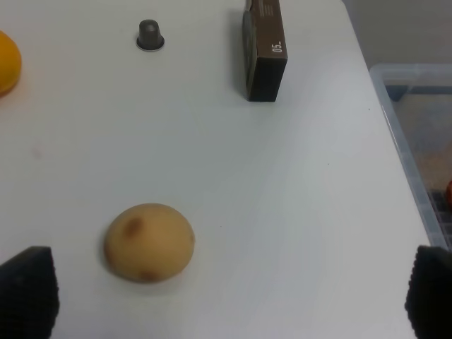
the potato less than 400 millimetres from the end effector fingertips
Yes.

